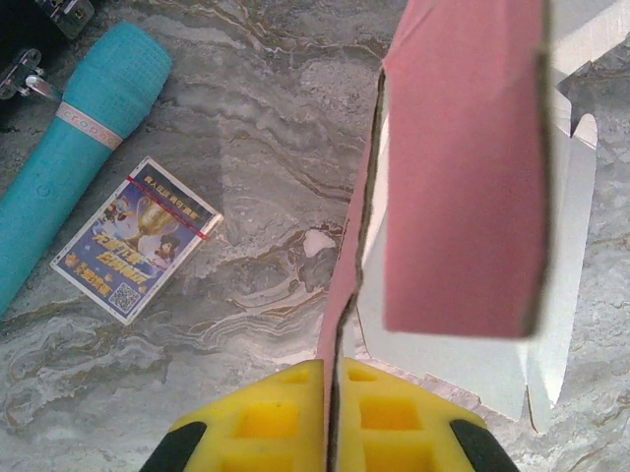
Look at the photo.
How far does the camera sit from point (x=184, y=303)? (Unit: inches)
10.0 in
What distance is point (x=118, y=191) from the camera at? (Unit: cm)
23.7 cm
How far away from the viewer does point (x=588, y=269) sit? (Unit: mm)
292 mm
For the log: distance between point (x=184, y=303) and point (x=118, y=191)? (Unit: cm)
8.2 cm
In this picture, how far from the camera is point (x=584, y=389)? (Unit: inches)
11.1 in
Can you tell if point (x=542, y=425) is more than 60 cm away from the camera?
Nope
